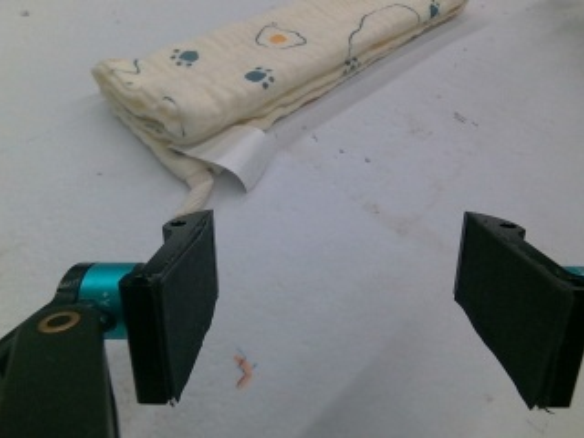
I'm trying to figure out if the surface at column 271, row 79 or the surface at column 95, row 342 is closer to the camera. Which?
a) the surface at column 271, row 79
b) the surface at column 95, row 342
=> b)
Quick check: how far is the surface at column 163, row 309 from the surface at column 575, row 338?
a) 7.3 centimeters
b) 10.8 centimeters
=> a)
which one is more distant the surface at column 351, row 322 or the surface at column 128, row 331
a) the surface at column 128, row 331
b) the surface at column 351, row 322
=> b)
